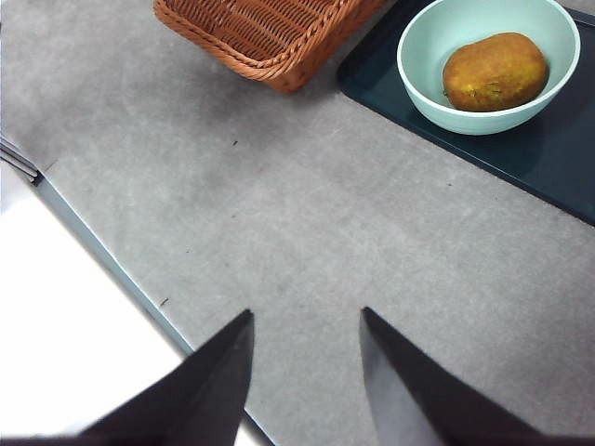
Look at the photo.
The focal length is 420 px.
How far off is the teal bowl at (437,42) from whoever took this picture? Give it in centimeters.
34.3 centimeters.
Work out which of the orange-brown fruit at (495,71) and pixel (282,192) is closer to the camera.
The orange-brown fruit at (495,71).
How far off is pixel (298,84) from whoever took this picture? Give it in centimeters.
39.1 centimeters.
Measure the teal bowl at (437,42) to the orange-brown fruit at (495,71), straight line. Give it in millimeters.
65 millimeters.
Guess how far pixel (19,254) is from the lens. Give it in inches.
16.1 inches.
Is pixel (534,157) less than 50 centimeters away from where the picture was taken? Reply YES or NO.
YES.
